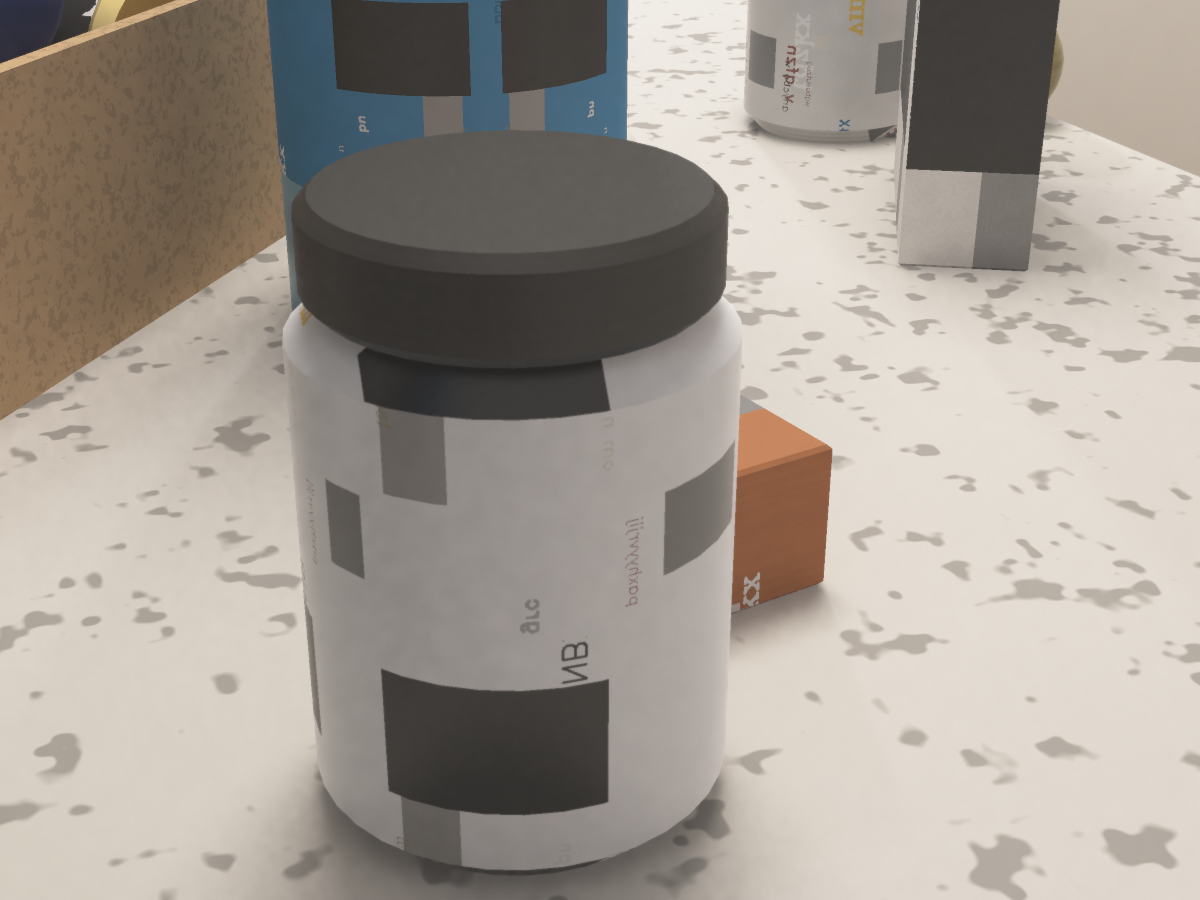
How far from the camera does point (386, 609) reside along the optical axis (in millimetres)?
227

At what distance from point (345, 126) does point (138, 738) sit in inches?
6.69

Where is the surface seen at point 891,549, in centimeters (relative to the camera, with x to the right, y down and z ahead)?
(5.7, 2.0, 33.6)

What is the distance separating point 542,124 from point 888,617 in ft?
0.494

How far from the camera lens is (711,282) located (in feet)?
0.731

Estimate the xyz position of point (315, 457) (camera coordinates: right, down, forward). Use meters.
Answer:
(-0.038, 0.001, 0.227)

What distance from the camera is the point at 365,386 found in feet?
0.708

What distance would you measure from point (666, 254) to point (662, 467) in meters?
0.028

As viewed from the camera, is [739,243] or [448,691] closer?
[448,691]

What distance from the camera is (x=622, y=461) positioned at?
0.217 metres

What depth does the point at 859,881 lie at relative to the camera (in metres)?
0.248

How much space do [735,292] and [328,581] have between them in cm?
24.8

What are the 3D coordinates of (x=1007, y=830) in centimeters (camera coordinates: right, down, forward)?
(6.1, 5.7, 25.8)

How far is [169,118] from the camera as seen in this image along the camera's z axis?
17.19 inches

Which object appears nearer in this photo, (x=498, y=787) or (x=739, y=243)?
(x=498, y=787)

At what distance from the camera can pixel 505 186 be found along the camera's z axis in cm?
22.9

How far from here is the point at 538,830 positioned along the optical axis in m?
0.238

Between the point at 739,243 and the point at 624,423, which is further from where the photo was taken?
the point at 739,243

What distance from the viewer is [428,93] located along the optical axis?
1.270 ft

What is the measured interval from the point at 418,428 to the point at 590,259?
0.099ft
